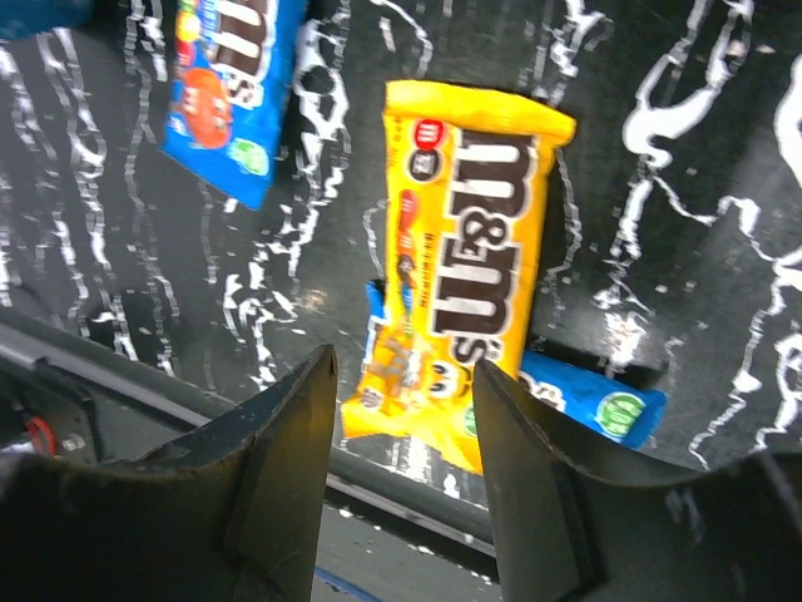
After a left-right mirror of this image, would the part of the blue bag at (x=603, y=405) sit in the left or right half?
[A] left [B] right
[A]
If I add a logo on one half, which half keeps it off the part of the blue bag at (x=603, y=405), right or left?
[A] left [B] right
[A]
